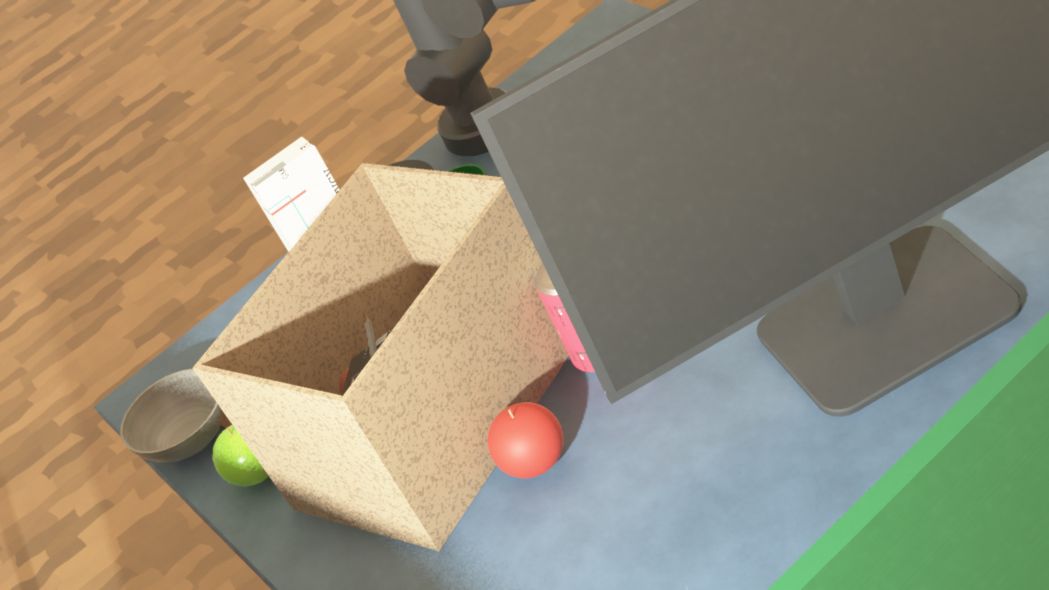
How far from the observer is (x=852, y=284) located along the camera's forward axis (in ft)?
5.065

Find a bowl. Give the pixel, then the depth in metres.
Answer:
(171, 419), 1.856 metres

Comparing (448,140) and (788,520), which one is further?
(448,140)

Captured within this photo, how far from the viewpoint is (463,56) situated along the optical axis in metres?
1.969

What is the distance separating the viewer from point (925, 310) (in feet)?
5.101

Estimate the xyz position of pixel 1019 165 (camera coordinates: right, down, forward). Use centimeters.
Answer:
(47.0, -12.3, 152.8)

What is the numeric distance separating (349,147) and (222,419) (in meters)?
2.077

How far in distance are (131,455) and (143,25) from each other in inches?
73.09

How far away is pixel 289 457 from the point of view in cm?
158.8

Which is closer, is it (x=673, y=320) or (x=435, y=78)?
(x=673, y=320)

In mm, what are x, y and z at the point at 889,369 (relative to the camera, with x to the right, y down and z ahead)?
(344, 71, 1516)

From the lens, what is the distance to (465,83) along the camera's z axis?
1.976 metres

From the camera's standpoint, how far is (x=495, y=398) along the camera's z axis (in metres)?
1.610

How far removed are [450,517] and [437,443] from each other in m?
0.082

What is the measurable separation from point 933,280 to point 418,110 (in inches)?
93.89

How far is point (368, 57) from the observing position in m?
4.103

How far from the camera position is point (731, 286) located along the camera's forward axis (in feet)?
4.839

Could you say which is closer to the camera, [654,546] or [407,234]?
[654,546]
